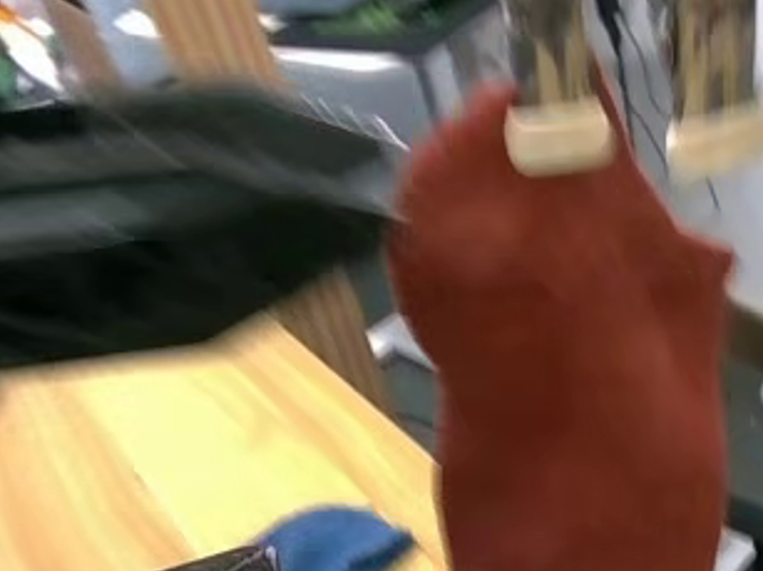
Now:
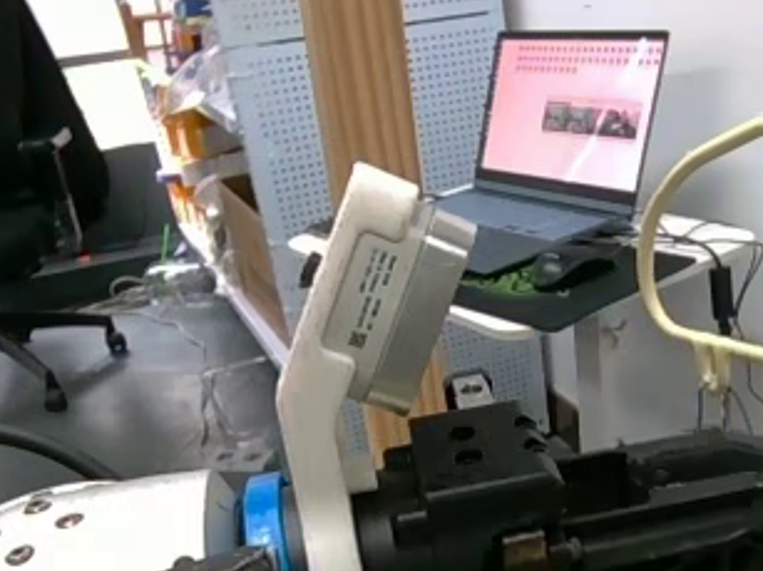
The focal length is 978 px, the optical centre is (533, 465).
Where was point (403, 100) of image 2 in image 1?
out of view
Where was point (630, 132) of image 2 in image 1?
out of view
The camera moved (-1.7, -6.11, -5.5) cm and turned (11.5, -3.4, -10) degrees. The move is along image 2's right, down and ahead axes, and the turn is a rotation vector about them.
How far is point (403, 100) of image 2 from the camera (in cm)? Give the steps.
Match in image 1: out of view, so can't triangulate
Depth by eye ≈ 49.6 cm
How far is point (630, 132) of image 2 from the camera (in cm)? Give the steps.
Match in image 1: out of view, so can't triangulate
Depth by eye ≈ 132.3 cm
